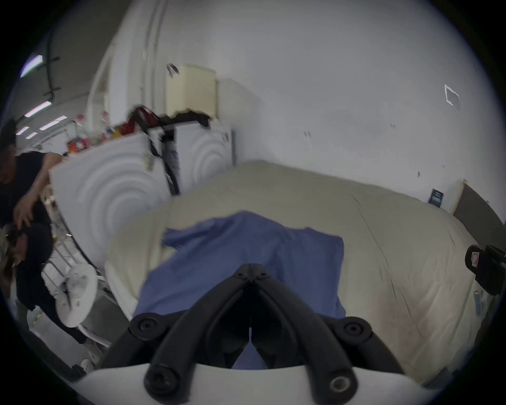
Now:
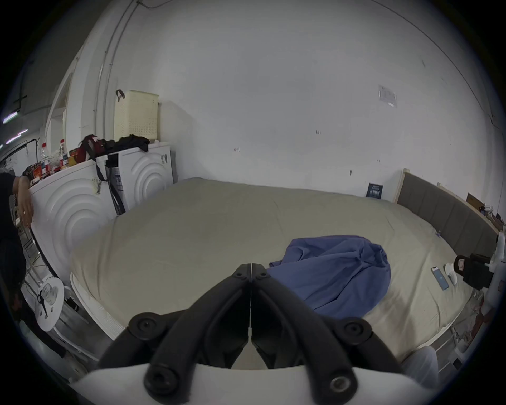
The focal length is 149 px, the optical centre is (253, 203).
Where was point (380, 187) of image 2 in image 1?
[441, 194]
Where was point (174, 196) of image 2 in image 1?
[241, 179]
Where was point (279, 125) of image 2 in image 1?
[354, 112]
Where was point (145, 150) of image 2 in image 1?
[206, 126]
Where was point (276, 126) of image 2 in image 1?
[350, 114]
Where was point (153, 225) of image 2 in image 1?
[222, 212]
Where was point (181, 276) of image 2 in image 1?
hidden
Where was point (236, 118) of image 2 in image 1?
[307, 100]
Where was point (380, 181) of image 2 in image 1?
[442, 188]
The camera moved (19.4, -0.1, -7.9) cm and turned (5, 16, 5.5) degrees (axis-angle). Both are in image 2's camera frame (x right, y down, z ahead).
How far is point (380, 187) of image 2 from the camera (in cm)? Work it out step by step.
Match in image 1: (441, 194)
Lens distortion: too large to triangulate
Depth ≈ 105.4 cm
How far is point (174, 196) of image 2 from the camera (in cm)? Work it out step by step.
Match in image 1: (241, 179)
Lens distortion: too large to triangulate
Depth ≈ 85.2 cm
